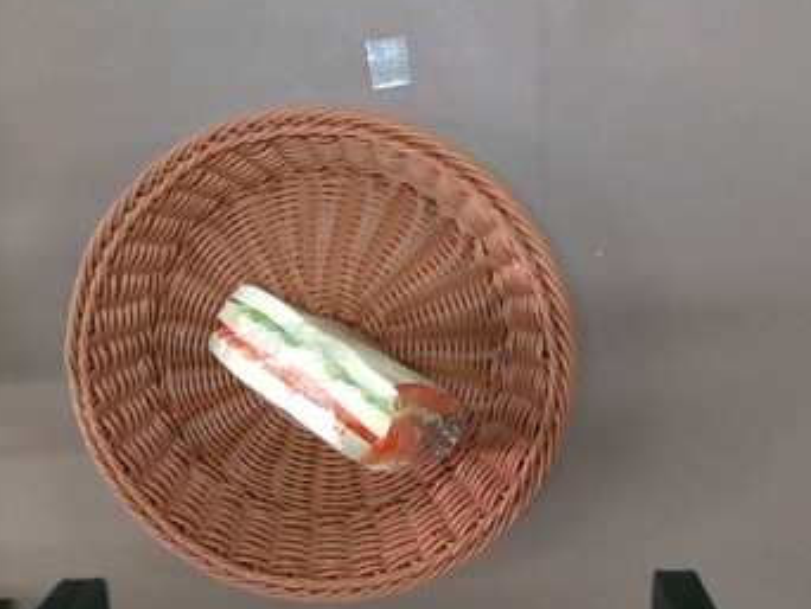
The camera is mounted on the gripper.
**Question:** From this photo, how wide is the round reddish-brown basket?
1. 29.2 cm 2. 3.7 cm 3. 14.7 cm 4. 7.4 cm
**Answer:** 1.

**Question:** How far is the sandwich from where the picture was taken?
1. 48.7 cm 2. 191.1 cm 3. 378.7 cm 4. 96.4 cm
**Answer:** 1.

